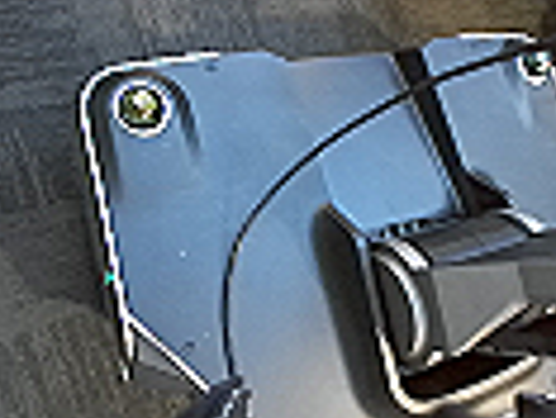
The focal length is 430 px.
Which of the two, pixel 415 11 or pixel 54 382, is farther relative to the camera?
pixel 415 11

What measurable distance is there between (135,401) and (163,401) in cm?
4.3

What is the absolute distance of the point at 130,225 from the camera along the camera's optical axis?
41.1 cm

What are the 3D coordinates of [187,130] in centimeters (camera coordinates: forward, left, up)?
(43.9, 9.1, 7.9)

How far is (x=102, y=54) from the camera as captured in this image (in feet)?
2.387

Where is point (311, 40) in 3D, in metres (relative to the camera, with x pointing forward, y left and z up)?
(0.857, -0.067, 0.337)

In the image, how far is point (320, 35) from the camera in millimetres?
867

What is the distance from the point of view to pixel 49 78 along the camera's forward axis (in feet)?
2.288

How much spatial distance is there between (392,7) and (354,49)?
0.156m

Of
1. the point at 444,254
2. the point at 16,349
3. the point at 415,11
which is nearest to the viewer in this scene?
the point at 444,254

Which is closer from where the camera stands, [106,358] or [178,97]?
[178,97]

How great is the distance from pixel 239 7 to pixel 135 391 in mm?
702

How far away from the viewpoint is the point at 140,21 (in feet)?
2.480

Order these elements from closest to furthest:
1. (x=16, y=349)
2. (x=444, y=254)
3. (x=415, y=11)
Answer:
(x=444, y=254) < (x=16, y=349) < (x=415, y=11)

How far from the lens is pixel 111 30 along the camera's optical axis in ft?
2.422

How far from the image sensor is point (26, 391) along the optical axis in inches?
24.70

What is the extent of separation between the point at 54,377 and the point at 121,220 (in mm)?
381

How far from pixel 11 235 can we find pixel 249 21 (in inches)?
21.66

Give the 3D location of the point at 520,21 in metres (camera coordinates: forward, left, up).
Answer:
(1.068, -0.620, 0.481)

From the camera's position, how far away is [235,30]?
808mm

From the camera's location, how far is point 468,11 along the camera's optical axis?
1.011m

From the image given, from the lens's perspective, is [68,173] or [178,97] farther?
[68,173]

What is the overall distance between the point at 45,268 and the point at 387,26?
81.2cm
